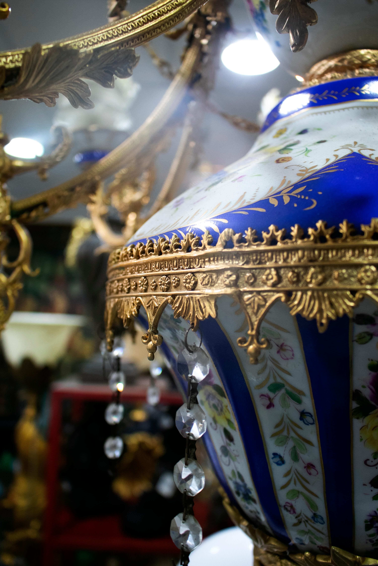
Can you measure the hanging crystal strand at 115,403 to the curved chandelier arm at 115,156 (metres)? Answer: 0.186
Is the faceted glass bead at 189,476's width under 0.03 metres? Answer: yes
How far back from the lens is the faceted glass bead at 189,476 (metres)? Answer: 0.214
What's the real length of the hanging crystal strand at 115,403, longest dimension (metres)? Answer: 0.072
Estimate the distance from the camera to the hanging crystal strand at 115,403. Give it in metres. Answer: 0.310
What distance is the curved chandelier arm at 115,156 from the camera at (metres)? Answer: 0.390
